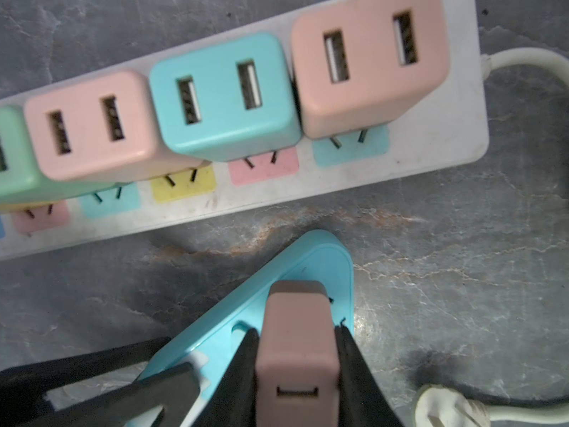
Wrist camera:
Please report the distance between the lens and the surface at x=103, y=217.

5.1 in

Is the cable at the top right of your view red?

No, it's white.

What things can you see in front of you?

Power strip, USB chargers, light-blue object, white cables, gripper fingers

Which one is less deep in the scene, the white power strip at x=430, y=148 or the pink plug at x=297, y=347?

the pink plug

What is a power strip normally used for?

Powering several devices from one outlet

